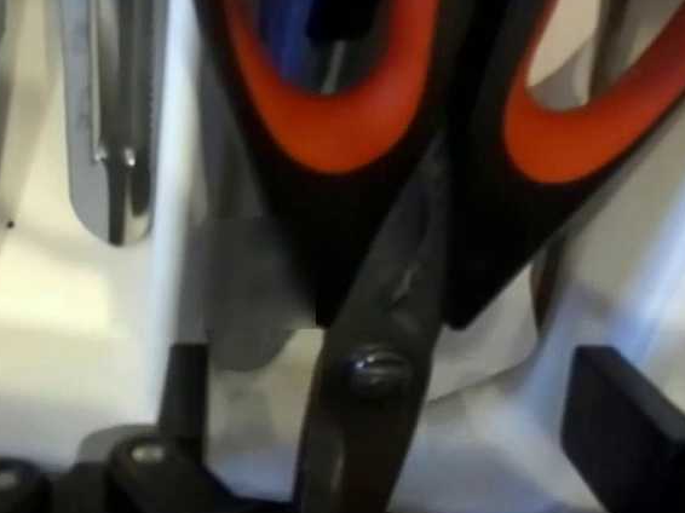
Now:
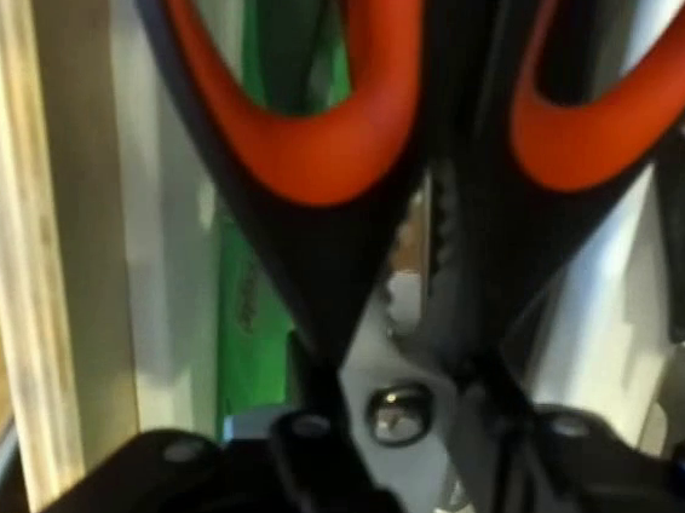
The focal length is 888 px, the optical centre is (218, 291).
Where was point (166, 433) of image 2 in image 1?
on the gripper
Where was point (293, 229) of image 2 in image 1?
moved
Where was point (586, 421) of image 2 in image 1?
on the gripper
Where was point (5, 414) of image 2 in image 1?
out of view
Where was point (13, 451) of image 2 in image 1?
out of view
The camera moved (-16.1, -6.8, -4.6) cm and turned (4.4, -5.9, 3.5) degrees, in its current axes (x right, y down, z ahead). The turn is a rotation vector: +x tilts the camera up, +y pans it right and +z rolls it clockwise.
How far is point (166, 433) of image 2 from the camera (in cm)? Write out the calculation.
Match in image 1: it moves with the camera, so can't triangulate
Depth by eye ≈ 12.0 cm
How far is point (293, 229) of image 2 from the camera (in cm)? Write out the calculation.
Match in image 1: it moved, so can't triangulate
Depth by eye ≈ 13.2 cm
